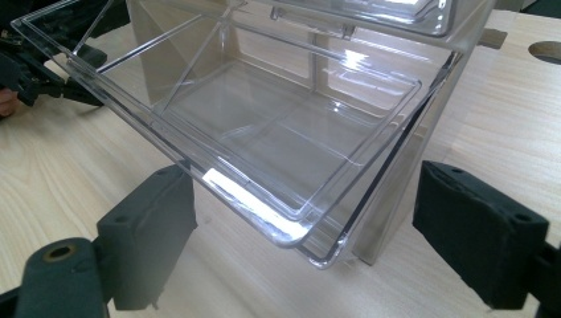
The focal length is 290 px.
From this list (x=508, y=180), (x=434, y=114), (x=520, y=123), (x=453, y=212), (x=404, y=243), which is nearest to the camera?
(x=453, y=212)

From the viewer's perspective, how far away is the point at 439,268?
0.17m

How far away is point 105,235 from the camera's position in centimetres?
6.4

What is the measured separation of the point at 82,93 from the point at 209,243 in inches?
9.08

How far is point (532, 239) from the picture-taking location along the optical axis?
0.06 metres

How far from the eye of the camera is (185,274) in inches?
7.46

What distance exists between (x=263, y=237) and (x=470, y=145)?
0.18 metres

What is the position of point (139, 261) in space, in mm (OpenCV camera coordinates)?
(-33, 24, 66)

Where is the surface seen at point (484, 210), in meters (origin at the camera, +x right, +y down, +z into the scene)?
(0.050, 0.013, 0.070)

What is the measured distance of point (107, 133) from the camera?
0.981ft

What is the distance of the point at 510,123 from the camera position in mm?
246

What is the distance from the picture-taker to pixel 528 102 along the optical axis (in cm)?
26.0

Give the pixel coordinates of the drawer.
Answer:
(265,139)

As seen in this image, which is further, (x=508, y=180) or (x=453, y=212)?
(x=508, y=180)

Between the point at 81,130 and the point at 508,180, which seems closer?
the point at 508,180

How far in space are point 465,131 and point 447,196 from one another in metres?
0.20

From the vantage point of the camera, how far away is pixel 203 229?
21.1cm

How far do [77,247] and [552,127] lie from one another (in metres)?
0.33
